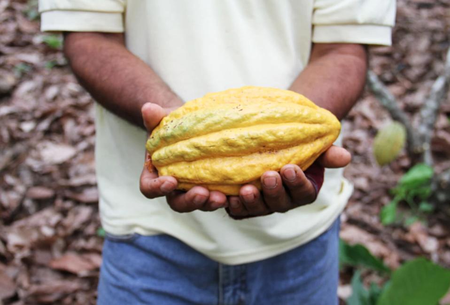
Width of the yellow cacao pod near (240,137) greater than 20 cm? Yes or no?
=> No
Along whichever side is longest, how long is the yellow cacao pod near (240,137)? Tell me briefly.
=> That's around 20.5 cm.
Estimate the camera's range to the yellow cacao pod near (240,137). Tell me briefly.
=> It's roughly 72.1 cm from the lens.
